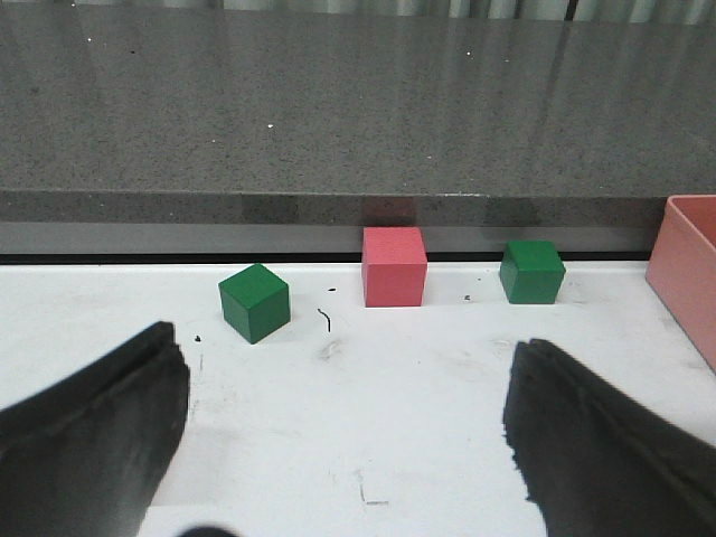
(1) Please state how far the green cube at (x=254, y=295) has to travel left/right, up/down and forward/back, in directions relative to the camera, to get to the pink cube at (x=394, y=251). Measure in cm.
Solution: Right by 13 cm / up by 4 cm / forward by 4 cm
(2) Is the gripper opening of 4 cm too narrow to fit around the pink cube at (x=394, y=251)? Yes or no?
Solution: Yes
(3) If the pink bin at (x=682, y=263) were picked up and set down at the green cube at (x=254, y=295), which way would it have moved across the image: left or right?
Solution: Left
